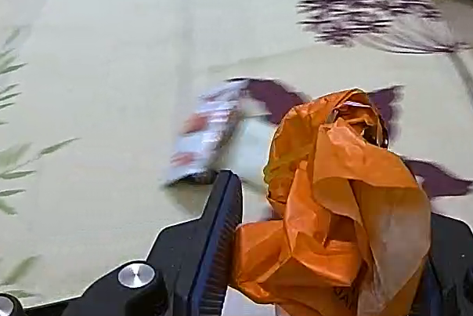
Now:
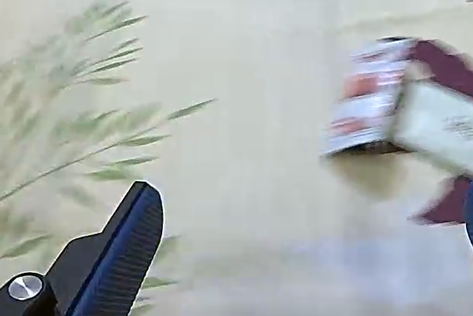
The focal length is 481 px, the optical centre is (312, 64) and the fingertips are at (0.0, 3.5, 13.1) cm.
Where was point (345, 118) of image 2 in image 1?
[180, 153]
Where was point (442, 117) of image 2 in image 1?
[265, 150]
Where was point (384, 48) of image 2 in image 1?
[225, 88]
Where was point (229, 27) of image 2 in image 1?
[96, 72]
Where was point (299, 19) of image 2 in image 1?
[161, 62]
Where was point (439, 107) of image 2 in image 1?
[264, 140]
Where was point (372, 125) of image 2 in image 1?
[198, 159]
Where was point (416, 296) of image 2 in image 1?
[237, 311]
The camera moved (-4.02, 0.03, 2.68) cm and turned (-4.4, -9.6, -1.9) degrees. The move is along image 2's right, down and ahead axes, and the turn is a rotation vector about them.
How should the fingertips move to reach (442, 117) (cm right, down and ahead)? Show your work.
In image 1: (265, 150)
Lens distortion: small
With the camera's turn undone = (265, 150) rotated by (4.4, 9.6, 1.9) degrees = (344, 112)
Parallax in x = 344 - 442 = -98 px
Pixels from centre = 344 - 312 = 32 px
Depth = (focal length · move right - pixels from centre · move ahead) / parallax = (481 · (-4.02) - 32 · 2.68) / (-98) = (-1933.62 - 85.76) / (-98) = -2019.38 / (-98) = 20.6 cm
Right of the camera = (x - centre x) · depth / focal length = (442 - 312) · 20.6 / 481 = 5.6 cm
Down from the camera = (y - centre y) · depth / focal length = (117 - 64) · 20.6 / 481 = 2.3 cm
From the fingertips = (right, down, depth) - fingertips = (5.6, 2.3, 20.6) - (0.0, 3.5, 13.1) = (5.6, -1.2, 7.5) cm
Between the fingers? no
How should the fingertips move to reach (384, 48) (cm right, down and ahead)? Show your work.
In image 1: (225, 88)
Lens distortion: small
With the camera's turn undone = (225, 88) rotated by (4.4, 9.6, 1.9) degrees = (306, 49)
Parallax in x = 306 - 384 = -78 px
Pixels from centre = 306 - 312 = -6 px
Depth = (focal length · move right - pixels from centre · move ahead) / parallax = (481 · (-4.02) - (-6) · 2.68) / (-78) = (-1933.62 - (-16.08)) / (-78) = -1917.54 / (-78) = 24.6 cm
Right of the camera = (x - centre x) · depth / focal length = (384 - 312) · 24.6 / 481 = 3.7 cm
Down from the camera = (y - centre y) · depth / focal length = (48 - 64) · 24.6 / 481 = -0.8 cm
From the fingertips = (right, down, depth) - fingertips = (3.7, -0.8, 24.6) - (0.0, 3.5, 13.1) = (3.7, -4.3, 11.5) cm
Between the fingers? no
